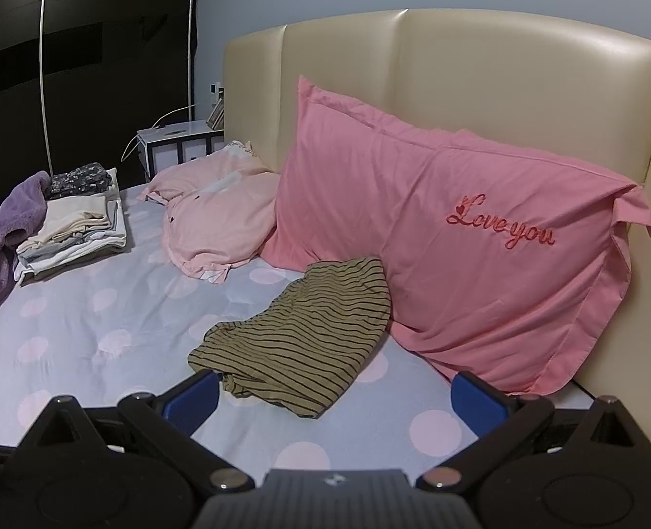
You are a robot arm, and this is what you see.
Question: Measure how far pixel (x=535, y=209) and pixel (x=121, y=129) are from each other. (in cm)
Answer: Estimated: 223.1 centimeters.

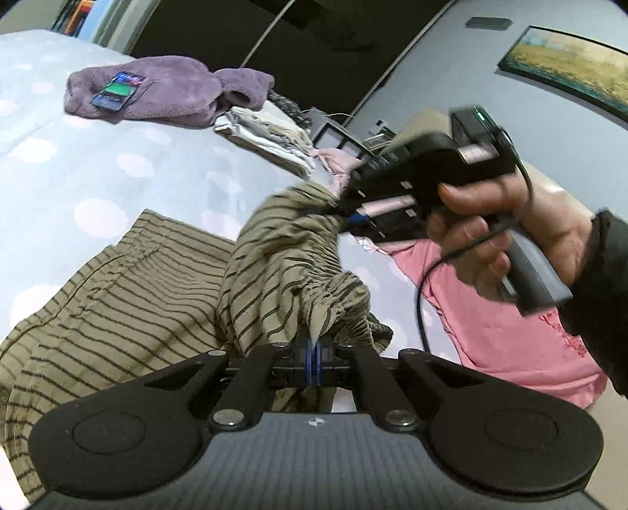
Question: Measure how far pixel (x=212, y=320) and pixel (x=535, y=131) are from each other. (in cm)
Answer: Estimated: 121.1 centimeters.

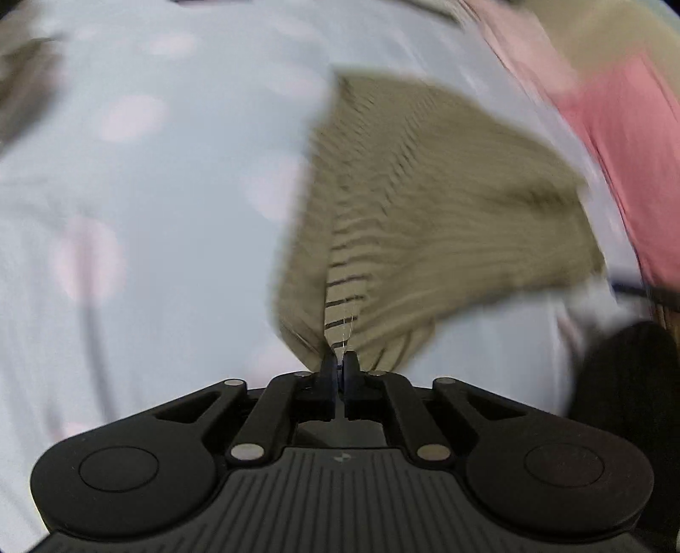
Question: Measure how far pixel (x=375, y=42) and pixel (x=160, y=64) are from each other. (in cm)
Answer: Estimated: 33.3 centimeters.

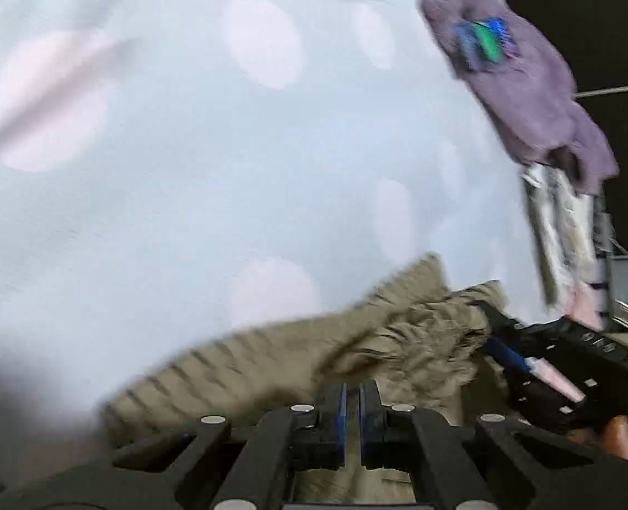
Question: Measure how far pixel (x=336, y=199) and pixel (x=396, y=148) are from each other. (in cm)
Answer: Estimated: 10.6 centimeters.

